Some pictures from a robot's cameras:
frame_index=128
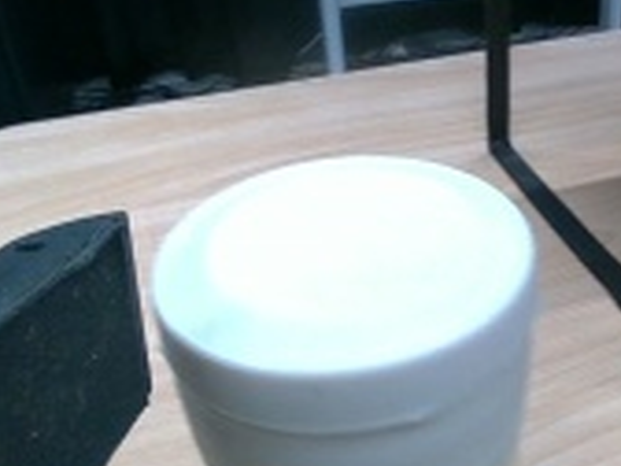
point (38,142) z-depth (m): 0.59
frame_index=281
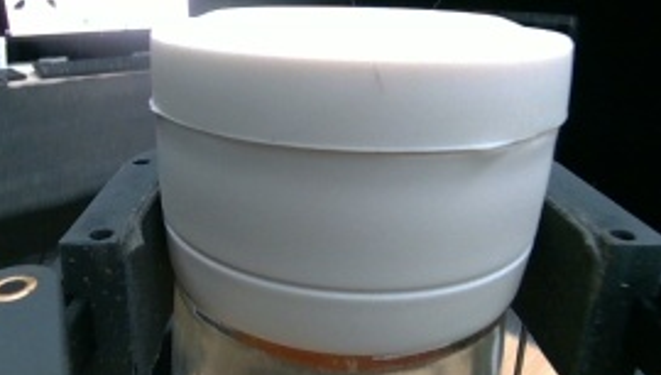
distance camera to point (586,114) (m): 1.17
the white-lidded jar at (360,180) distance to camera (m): 0.06
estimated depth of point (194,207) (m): 0.07
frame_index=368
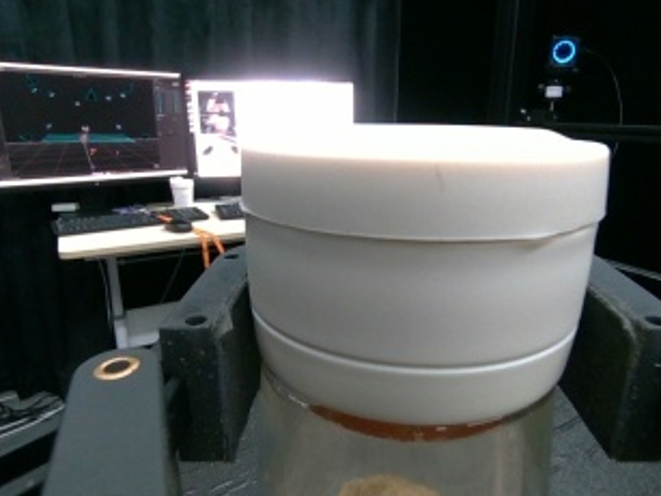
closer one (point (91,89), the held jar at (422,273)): held jar at (422,273)
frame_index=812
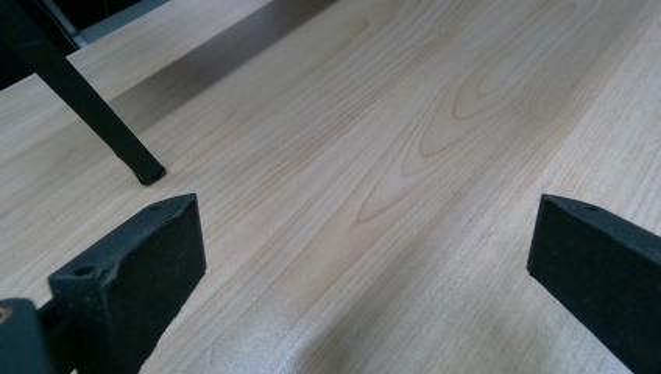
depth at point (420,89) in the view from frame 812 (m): 0.31
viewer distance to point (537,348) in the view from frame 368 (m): 0.07
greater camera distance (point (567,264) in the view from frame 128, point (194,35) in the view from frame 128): point (194,35) in the view from frame 128
